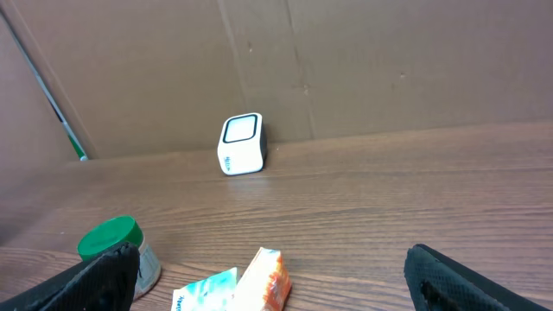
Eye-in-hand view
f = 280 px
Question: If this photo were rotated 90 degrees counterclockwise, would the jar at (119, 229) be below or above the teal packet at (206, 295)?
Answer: Below

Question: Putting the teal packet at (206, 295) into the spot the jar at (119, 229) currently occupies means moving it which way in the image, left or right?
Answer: Left

